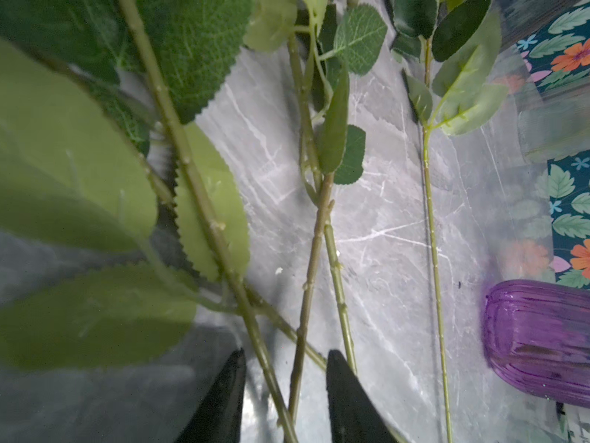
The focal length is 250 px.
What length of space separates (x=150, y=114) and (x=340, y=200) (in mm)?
98

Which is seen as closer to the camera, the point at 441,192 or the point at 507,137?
the point at 441,192

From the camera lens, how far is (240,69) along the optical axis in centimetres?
10.8

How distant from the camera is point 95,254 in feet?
0.233

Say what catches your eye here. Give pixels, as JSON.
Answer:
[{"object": "ribbed glass vase", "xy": [568, 345]}]

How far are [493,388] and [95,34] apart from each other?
1.324ft

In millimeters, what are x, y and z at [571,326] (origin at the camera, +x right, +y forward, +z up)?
(240, 221, -85)

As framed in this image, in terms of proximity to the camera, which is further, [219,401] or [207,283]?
[207,283]

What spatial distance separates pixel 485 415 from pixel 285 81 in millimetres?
345

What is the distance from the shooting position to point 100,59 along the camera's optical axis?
0.221 ft

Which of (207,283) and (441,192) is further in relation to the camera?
(441,192)

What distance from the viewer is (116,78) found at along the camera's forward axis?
0.071 metres

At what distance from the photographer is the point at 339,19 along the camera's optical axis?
0.116 m

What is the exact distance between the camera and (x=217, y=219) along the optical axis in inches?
3.15

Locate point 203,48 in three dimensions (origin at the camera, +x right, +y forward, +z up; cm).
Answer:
(-2.6, 6.9, 4.5)

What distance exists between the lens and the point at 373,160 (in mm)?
165

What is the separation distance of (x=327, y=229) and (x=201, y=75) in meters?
0.075

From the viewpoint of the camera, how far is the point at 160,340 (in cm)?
7.7
